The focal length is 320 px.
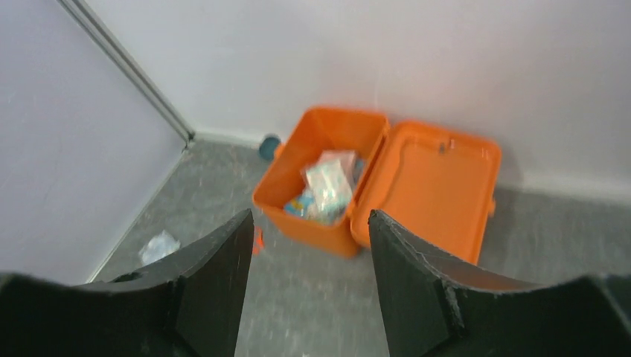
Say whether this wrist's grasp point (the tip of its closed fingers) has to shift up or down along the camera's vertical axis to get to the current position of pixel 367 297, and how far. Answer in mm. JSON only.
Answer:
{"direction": "down", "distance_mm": 159}

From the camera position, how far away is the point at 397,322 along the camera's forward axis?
0.329ft

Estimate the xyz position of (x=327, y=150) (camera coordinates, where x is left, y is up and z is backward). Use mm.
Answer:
(-26, 58, -641)

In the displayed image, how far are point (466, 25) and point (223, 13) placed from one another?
0.356 m

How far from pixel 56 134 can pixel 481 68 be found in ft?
2.499

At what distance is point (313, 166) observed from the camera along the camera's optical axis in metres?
0.605

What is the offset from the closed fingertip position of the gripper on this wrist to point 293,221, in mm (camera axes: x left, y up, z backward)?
(28, -43, -312)

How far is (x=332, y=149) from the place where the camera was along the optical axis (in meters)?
0.644

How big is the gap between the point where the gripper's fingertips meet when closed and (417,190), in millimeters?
346

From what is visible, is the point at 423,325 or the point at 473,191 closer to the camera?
the point at 423,325

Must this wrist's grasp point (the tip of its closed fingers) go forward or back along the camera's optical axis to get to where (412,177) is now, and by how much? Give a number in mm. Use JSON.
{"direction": "forward", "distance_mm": 323}

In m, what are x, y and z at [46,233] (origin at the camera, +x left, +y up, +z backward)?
(0.546, -0.110, -0.651)

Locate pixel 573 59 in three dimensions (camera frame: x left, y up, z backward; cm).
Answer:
(-28.8, 13.4, -35.4)

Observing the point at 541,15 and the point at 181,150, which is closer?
the point at 541,15

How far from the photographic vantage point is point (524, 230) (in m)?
0.468

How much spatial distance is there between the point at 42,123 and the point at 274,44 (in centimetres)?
48.0

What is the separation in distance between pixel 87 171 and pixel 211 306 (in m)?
0.771

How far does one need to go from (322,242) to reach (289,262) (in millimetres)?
92

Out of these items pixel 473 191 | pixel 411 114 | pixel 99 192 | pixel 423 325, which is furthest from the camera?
pixel 99 192

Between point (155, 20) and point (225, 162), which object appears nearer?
point (155, 20)

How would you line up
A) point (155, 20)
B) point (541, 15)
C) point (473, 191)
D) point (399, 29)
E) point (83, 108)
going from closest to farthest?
point (541, 15), point (399, 29), point (473, 191), point (155, 20), point (83, 108)

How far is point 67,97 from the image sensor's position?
25.09 inches

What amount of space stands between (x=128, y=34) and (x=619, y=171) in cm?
87.4

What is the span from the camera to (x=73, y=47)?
24.79 inches

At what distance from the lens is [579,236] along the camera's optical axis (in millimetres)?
442

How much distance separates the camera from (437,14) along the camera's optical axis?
373mm

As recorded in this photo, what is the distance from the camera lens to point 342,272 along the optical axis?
20.21 inches
